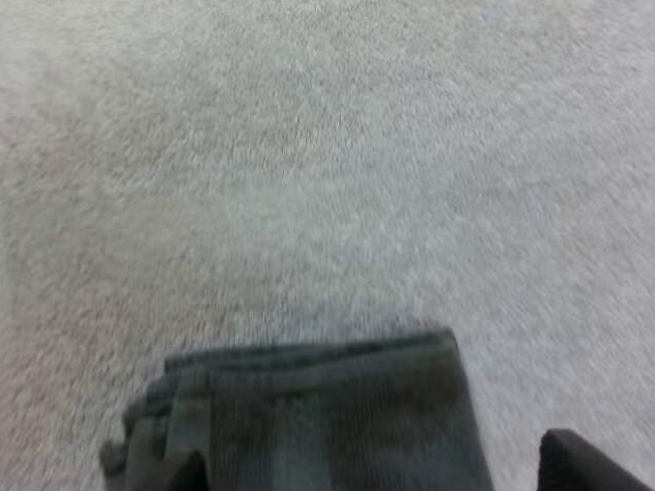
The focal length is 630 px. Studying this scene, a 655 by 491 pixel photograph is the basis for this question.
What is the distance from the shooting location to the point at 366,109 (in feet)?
0.937

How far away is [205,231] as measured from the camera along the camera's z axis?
0.280 meters

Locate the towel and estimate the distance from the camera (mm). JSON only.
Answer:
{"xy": [319, 422], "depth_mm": 247}

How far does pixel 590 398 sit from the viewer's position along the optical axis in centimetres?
26.6

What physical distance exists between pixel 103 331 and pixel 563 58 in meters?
0.236

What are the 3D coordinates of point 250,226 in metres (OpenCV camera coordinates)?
(-0.034, -0.008, 0.280)

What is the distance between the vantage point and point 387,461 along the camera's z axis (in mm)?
247

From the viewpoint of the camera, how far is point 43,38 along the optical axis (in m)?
0.294

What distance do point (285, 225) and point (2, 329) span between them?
0.129 meters

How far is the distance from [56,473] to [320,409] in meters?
0.114

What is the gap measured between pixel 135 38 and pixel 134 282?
0.111m

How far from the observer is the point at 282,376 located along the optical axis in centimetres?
25.2

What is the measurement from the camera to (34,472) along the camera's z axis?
26.3 cm

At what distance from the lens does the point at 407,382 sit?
258 millimetres

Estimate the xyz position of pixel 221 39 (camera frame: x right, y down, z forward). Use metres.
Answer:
(-0.048, -0.093, 0.291)
